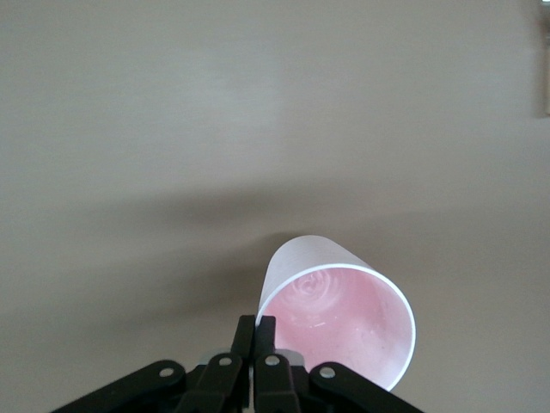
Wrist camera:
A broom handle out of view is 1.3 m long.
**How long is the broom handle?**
1.3 m

**how far is it the cup near (x=344, y=318) to the spot at (x=522, y=316)**
0.239 m

**How far from the camera would you say the spot at (x=137, y=341) is?**
0.284 m

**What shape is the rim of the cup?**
The rim of the cup is round.

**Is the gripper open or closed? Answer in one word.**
Closed

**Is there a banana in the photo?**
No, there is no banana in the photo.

**Tell me how far into the scene the cup near (x=344, y=318) sits, measured from the camera.**
0.219 m

